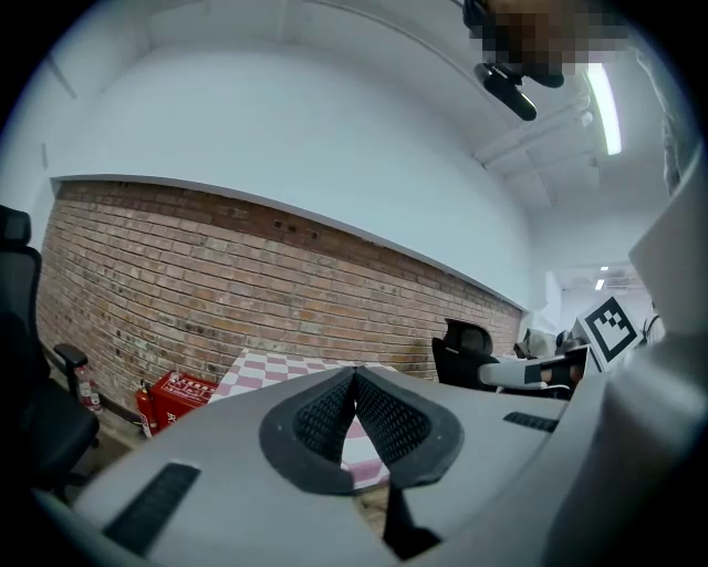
Input: What is the distance between the camera and the brick wall located at <222, 289>? (in cm) Round it.
Output: 65
Input: What is the distance between the camera and the surface at <205, 286>? (in cm) Round it.
Output: 62
Input: What is the distance between the camera and the surface at <210, 289>? (in cm) Round it.
Output: 63
